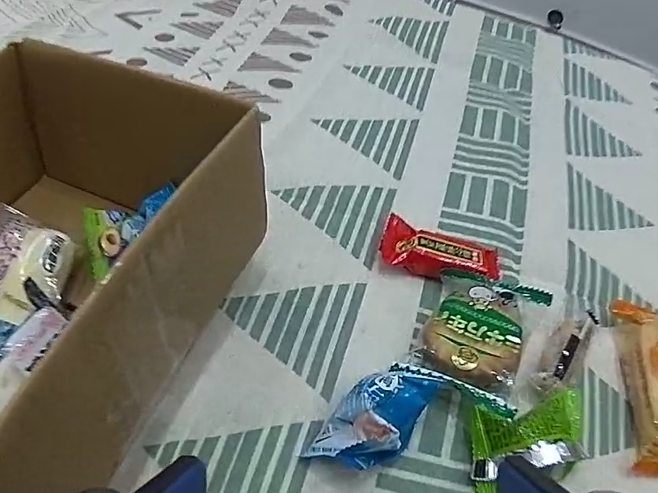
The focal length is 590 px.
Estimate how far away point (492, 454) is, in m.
0.24
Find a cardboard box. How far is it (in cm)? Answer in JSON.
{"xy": [50, 133], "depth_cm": 27.1}
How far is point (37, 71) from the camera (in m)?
0.24
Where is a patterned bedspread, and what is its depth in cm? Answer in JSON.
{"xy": [605, 178], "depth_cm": 38.7}
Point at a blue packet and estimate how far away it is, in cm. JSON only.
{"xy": [369, 427], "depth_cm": 22.6}
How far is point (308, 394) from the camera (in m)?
0.26
